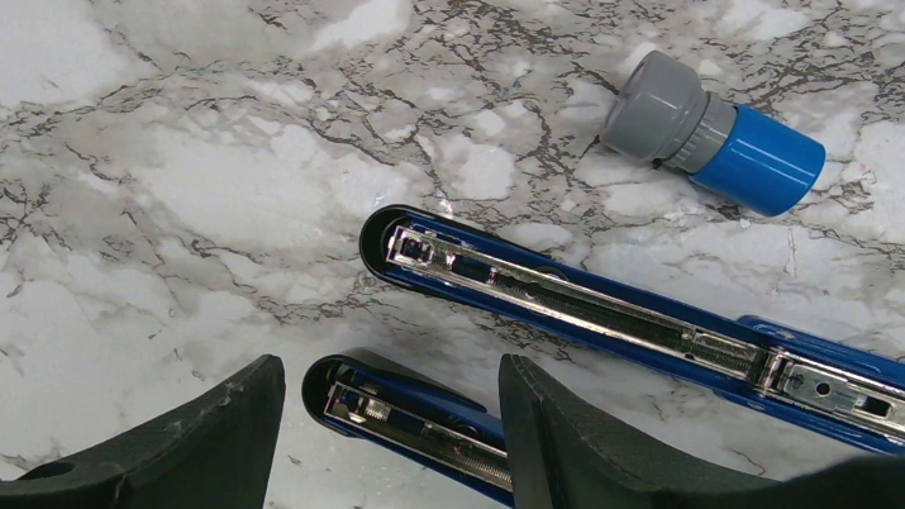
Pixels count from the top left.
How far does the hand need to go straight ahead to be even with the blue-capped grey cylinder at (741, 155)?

6.2 centimeters.

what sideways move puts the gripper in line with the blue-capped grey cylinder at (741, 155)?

Right by 10.9 centimeters.

